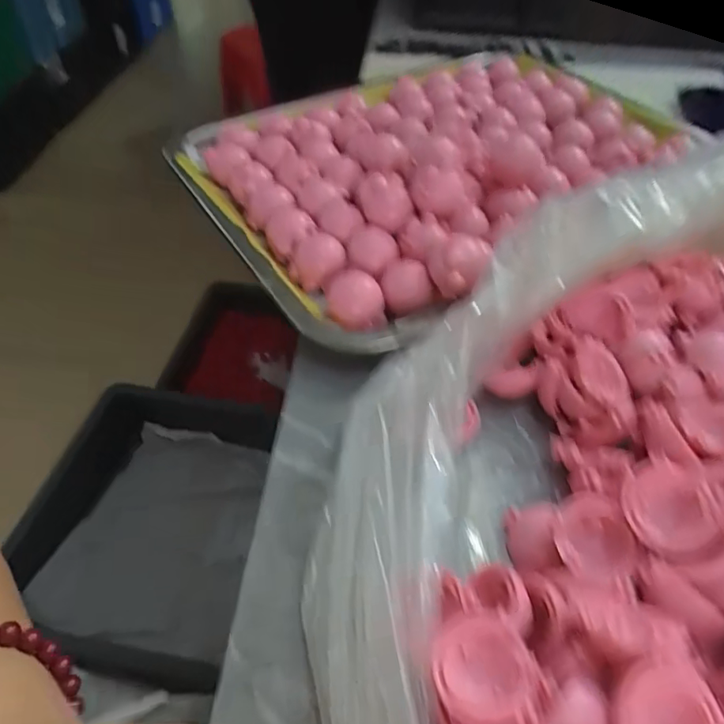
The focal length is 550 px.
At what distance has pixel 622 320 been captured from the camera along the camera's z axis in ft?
0.838

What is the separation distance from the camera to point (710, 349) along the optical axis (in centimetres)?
24.5

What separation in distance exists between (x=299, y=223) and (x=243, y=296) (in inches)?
37.50

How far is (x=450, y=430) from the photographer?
231 millimetres

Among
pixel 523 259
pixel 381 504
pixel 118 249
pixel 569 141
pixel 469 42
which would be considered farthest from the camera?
pixel 118 249

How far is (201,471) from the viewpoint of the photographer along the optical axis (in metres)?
0.944

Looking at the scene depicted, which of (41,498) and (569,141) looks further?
(41,498)

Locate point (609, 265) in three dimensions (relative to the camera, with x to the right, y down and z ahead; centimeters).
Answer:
(12.0, -4.6, 26.6)

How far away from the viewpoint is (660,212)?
0.247 m

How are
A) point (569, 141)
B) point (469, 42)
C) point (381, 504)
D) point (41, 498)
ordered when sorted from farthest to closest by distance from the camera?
1. point (41, 498)
2. point (469, 42)
3. point (569, 141)
4. point (381, 504)

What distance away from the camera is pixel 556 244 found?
0.253 metres

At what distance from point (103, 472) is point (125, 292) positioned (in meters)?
0.639

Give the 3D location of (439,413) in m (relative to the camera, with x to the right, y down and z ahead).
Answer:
(0.033, 0.022, 0.230)

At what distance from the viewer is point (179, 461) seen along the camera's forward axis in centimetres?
95.0

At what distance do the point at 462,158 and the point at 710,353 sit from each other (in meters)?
0.178

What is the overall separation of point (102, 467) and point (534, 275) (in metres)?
0.898

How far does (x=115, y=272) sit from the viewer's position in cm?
144.7

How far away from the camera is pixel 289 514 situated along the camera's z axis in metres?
0.228

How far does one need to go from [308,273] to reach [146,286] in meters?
1.250

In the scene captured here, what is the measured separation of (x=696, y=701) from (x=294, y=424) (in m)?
0.176

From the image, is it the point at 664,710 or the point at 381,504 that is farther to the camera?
the point at 381,504

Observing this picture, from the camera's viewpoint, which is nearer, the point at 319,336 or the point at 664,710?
the point at 664,710

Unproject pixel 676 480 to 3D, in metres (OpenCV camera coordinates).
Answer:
(0.111, 0.042, 0.194)
